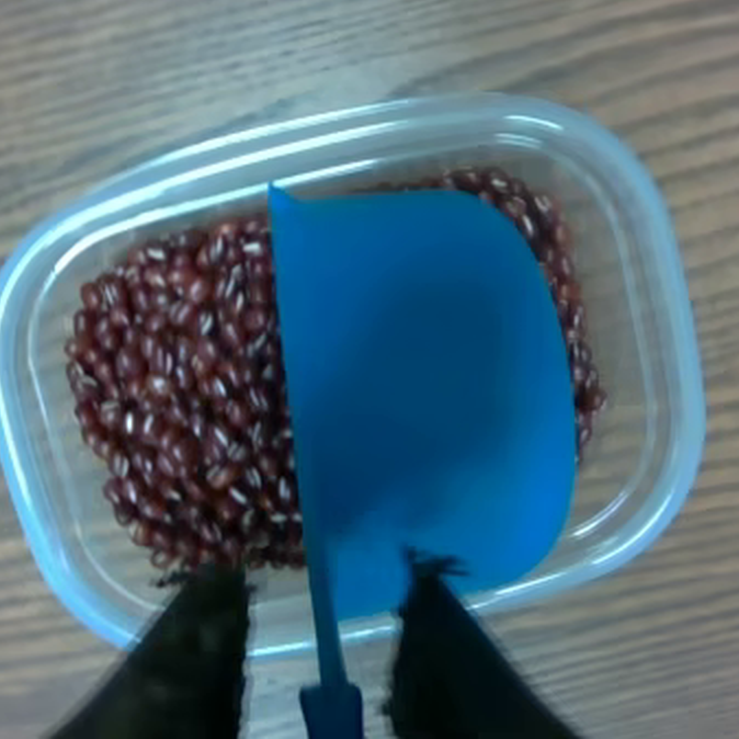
(1) Along the line the hand is pointing, how far ahead of the fingertips does the bowl near (389, 143) lie? Give it in meters. Just the number.
Solution: 0.091
(2) How far apart sideways are the gripper tips and the scoop near (428, 376), and in what direction? Give it in meters.
Solution: 0.016 right
(3) Seen from my wrist camera, is the scoop near (428, 376) above or below my line, and how far? Give it in meters.
Solution: 0.017 up
(4) What's the range from the camera to the scoop near (428, 376)? Give it in meters. Just the number.
Solution: 0.118
(5) What is the vertical displacement of the bowl near (389, 143) from the gripper axis in the gripper frame? Give it in meters.
Solution: 0.045 up
(6) How far to the side of the end effector does the bowl near (389, 143) lie? Give it in meters.
Solution: 0.012 right
